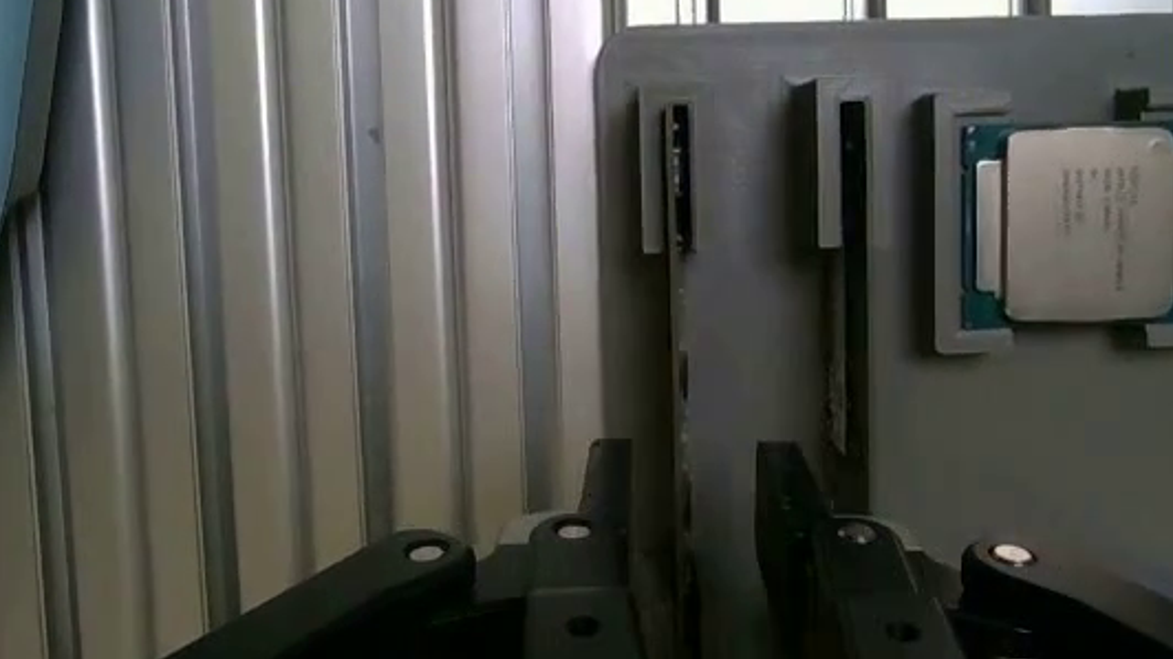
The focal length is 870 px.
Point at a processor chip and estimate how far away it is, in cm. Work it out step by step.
Location: (1090, 192)
Edge pixels: (1090, 128), (1090, 320)
Apparent size = 320 - 128 = 192 px
Actual size ~ 4.2 cm
Distance from the camera = focal length * actual size / apparent size = 870 * 4.2 / 192 = 19.0 cm
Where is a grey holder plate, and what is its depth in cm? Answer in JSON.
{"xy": [1143, 457], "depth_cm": 20.5}
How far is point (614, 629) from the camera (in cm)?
8.4
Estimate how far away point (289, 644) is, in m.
0.082
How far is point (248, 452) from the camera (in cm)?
21.2
